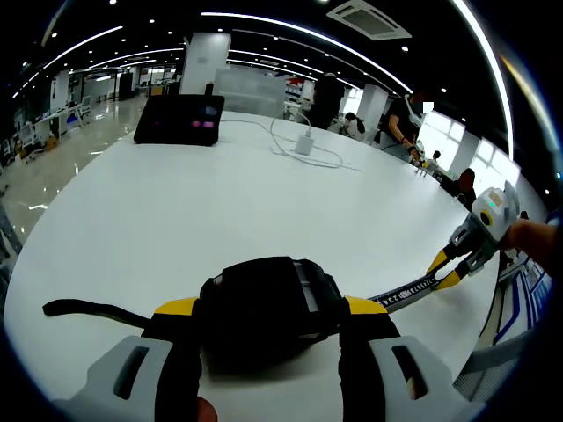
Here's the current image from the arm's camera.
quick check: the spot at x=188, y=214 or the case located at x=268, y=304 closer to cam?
case located at x=268, y=304
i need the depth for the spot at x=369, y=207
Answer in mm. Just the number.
365
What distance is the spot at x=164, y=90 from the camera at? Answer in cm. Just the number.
361.3
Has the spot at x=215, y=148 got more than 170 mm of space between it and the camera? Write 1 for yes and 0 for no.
1
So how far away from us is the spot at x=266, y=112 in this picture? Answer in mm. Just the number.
1051
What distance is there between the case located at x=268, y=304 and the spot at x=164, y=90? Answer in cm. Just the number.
584.5
